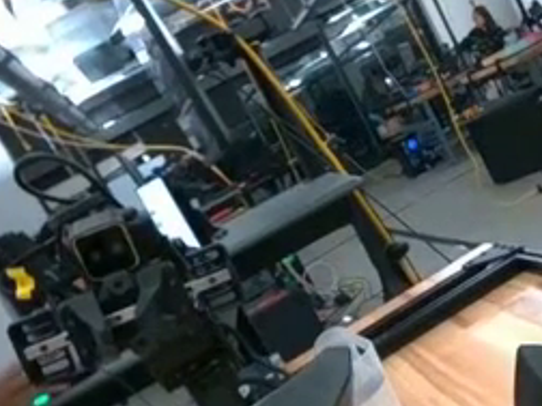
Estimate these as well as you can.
What's the depth to the surface at (x=147, y=396)?
A. 6.7 ft
B. 11.3 ft
C. 4.0 ft
D. 2.4 ft
=> C
Compute the norm of the vector from the surface at (x=437, y=392) to the surface at (x=435, y=52).
A. 8.8 ft
B. 16.5 ft
=> B
Say the depth of the surface at (x=435, y=52).
A. 8.2 ft
B. 17.5 ft
=> B
